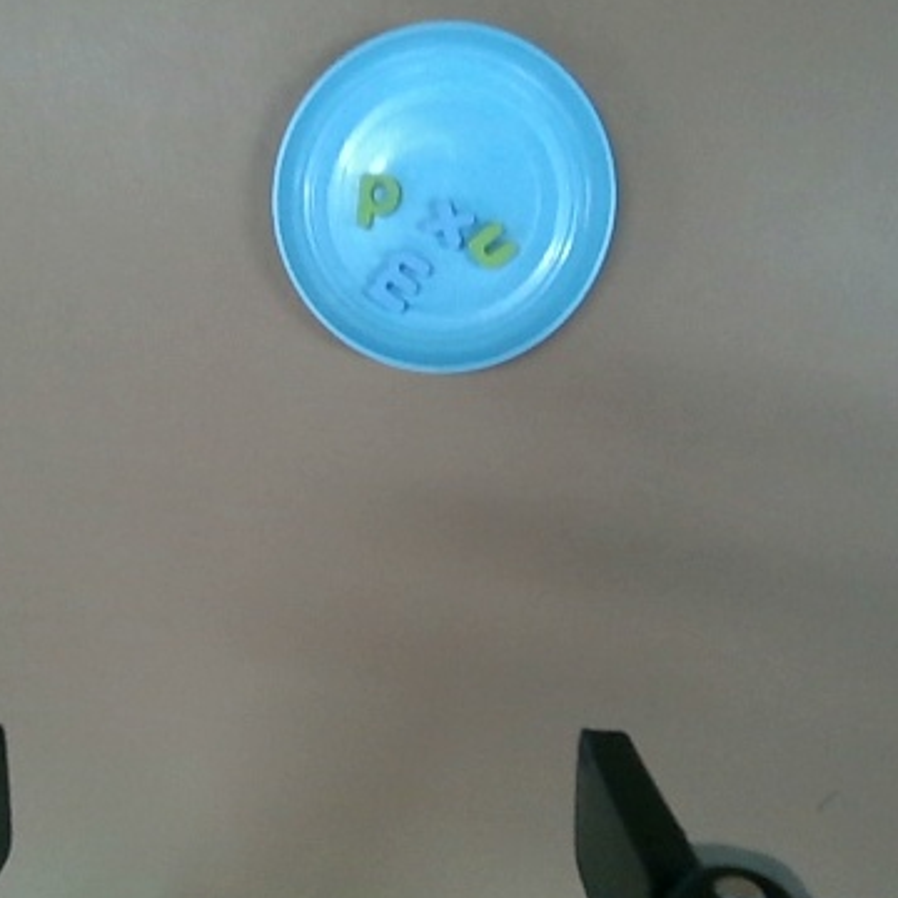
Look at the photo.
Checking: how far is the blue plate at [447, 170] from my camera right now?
Approx. 57.6 centimetres.

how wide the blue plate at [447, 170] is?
Approx. 19.8 centimetres.

